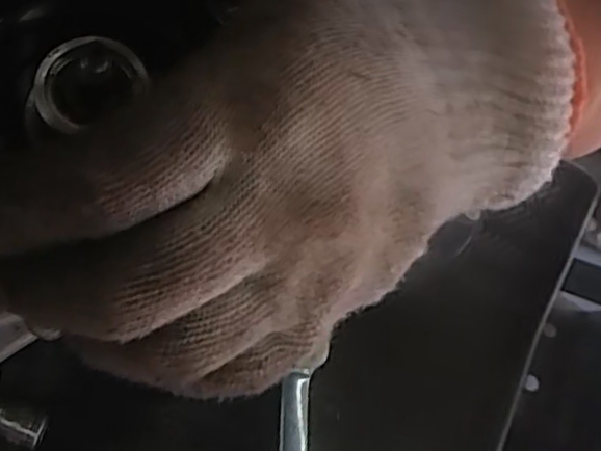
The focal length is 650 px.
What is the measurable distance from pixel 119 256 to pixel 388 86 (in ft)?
0.242

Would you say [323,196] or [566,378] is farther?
[566,378]

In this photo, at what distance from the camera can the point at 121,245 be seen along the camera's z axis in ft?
0.458

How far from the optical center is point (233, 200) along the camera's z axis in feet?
0.477

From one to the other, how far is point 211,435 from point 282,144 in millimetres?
241

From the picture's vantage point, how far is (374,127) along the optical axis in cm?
15.6

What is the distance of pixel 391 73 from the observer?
0.521ft

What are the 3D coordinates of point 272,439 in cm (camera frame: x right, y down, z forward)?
(-1.8, 10.4, 35.1)

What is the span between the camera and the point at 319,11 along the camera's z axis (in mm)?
157

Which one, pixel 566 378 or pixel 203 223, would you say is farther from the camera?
pixel 566 378

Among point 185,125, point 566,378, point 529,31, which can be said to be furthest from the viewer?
point 566,378

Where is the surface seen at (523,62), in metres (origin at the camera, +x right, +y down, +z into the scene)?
(0.055, -0.043, 0.178)

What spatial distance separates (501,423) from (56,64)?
1.020ft

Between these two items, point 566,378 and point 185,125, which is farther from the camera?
point 566,378

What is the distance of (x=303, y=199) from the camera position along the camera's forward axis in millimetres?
150

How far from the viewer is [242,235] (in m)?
0.147

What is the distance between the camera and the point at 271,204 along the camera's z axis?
14.8cm

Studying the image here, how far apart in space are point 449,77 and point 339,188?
45mm

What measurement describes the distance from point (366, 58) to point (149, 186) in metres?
0.060

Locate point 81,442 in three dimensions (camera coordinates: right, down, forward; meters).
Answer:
(-0.112, 0.109, 0.332)

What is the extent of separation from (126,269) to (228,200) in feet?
0.089

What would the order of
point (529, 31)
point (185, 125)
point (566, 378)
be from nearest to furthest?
point (185, 125) < point (529, 31) < point (566, 378)

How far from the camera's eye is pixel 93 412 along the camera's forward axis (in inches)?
13.18
